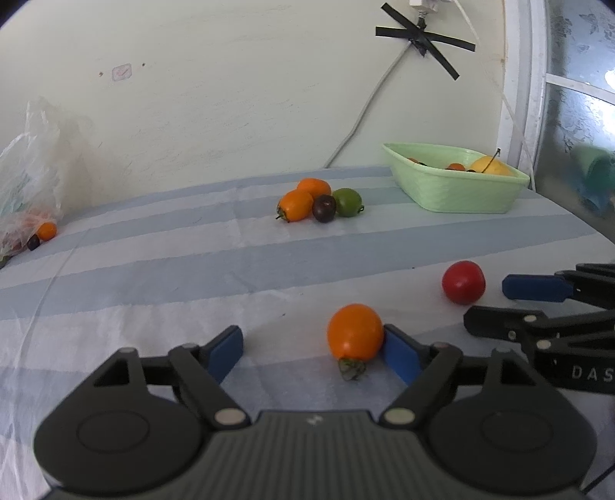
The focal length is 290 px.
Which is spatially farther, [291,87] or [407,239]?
[291,87]

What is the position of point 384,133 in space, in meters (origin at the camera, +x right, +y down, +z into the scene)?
(0.125, -0.235, 0.465)

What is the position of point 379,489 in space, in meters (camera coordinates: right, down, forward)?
(0.011, 0.038, 0.037)

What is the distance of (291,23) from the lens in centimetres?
31.9

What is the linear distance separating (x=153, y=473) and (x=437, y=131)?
60.2cm

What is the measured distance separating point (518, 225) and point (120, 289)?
413 mm

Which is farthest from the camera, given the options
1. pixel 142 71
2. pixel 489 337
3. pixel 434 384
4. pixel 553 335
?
pixel 142 71

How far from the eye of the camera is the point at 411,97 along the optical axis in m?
0.432

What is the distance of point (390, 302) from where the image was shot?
0.185 metres

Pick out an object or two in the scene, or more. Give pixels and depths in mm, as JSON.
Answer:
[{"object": "orange fruit", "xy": [354, 332], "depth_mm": 133}]

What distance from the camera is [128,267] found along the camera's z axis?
0.221 meters

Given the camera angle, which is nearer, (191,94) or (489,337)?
(489,337)

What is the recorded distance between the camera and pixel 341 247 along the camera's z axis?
24.1 centimetres

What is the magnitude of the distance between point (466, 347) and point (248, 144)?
1.356 ft

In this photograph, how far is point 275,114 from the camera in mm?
404

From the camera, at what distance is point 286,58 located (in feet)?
1.161

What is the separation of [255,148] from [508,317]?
420 millimetres

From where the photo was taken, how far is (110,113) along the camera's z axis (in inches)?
12.48
